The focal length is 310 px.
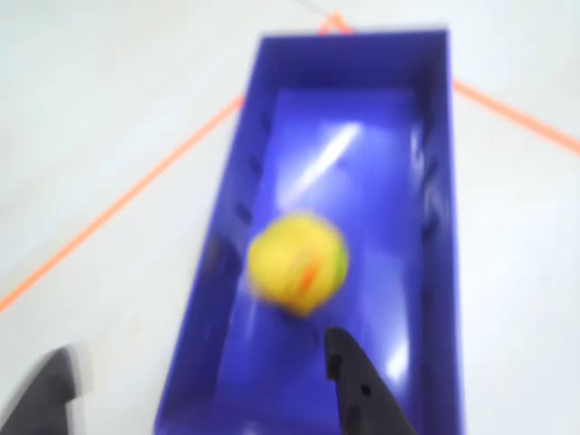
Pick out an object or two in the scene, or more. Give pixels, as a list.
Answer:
- dark-blue box [438,171]
- yellow duck [297,263]

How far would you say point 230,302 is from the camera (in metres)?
0.216

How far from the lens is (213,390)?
0.195 metres
